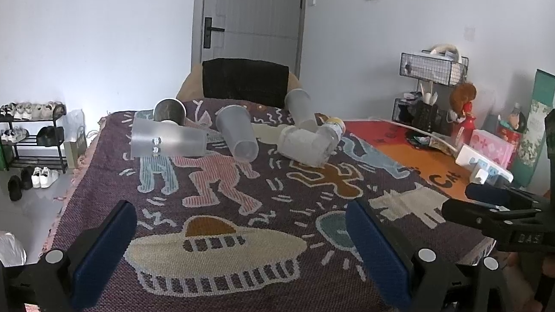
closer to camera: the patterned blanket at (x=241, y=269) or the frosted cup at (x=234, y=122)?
Should be the patterned blanket.

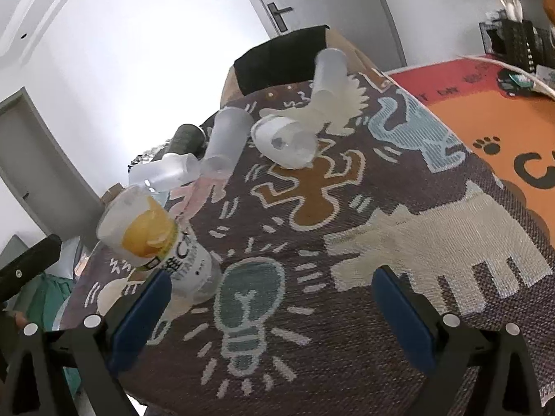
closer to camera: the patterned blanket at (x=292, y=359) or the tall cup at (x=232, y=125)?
Should be the patterned blanket.

